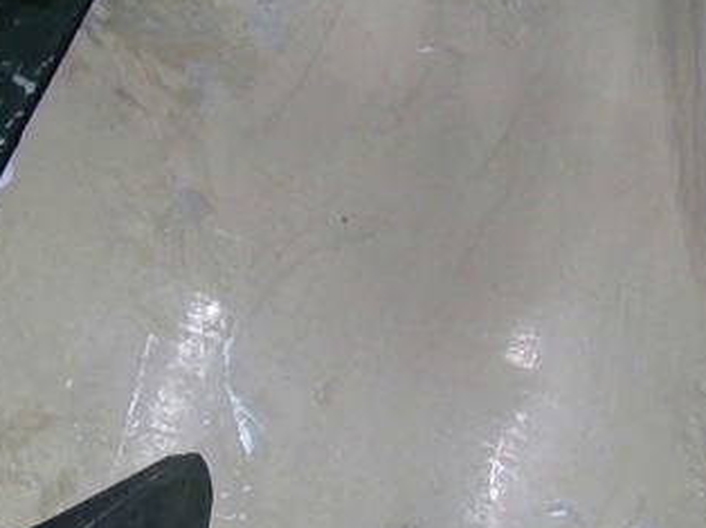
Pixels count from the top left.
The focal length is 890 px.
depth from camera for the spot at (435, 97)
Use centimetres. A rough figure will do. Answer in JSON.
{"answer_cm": 40}

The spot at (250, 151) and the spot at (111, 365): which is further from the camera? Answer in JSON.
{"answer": "spot at (250, 151)"}

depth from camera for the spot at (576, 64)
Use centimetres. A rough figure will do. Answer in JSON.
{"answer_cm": 42}

